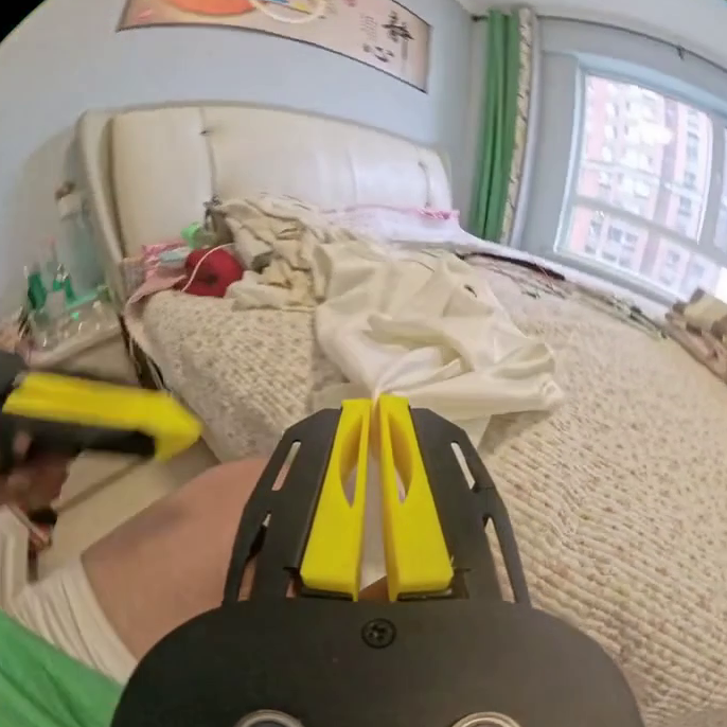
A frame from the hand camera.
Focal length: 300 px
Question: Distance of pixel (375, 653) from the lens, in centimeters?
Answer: 3.5 centimeters

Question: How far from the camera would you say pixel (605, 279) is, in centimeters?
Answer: 194.3 centimeters

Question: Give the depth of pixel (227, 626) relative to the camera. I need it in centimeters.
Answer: 3.8 centimeters

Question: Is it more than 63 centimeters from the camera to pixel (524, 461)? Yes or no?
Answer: No

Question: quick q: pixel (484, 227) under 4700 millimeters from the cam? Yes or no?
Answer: Yes

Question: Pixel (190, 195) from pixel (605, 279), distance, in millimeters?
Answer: 2815 millimeters

